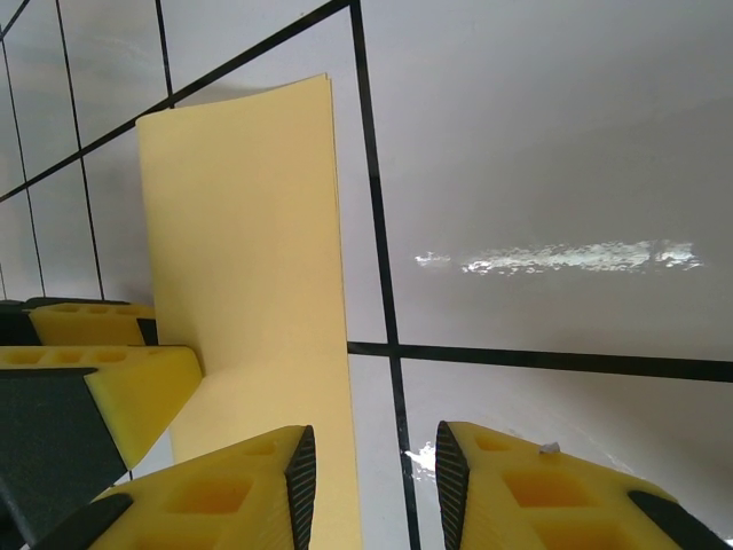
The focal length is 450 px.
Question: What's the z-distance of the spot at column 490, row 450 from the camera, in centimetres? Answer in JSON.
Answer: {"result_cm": 7.7}

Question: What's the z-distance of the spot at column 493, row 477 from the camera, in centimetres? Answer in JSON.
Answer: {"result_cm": 6.7}

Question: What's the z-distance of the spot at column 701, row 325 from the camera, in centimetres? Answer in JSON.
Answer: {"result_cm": 8.5}

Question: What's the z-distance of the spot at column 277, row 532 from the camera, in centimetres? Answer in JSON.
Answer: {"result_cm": 6.8}

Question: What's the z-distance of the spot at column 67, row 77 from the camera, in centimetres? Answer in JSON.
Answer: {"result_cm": 24.7}

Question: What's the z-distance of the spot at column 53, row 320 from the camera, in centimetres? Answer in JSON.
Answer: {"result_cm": 17.8}

